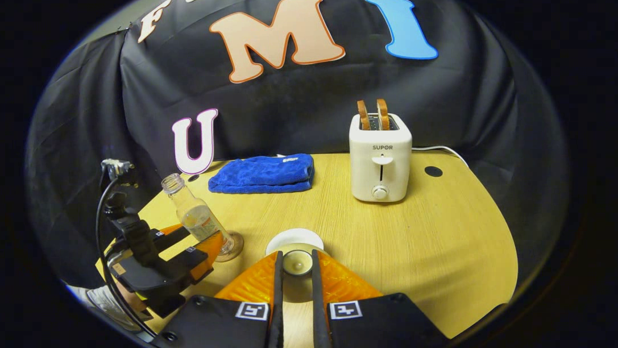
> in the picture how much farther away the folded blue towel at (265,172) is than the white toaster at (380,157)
23.4 cm
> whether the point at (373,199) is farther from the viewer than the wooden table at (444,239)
yes
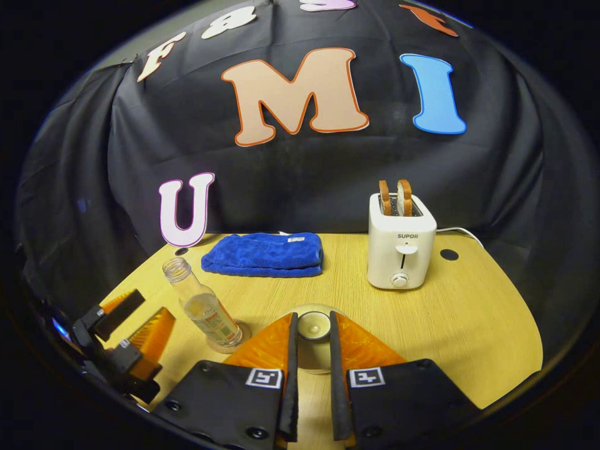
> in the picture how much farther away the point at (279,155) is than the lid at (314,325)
45.4 cm
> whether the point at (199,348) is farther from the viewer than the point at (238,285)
no
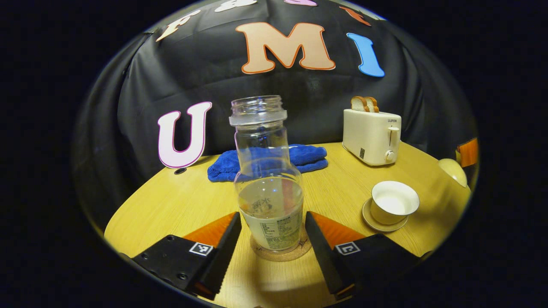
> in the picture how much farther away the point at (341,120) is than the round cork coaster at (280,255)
36.3 cm
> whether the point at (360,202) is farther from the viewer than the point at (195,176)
no
